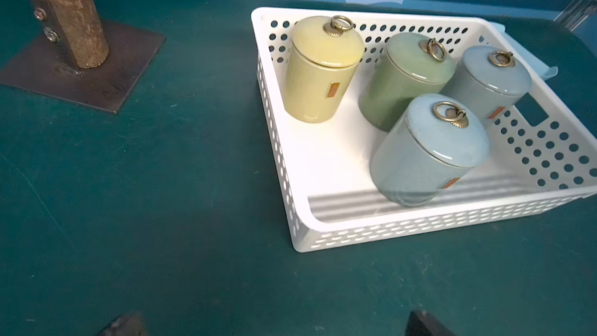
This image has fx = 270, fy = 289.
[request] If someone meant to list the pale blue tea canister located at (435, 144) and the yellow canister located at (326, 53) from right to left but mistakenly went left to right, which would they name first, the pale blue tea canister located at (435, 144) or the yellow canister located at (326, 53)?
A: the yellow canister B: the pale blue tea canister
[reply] A
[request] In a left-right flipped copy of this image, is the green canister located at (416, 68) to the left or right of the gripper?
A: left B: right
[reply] A
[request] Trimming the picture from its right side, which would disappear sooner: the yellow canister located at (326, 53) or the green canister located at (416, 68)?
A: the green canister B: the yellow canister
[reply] A
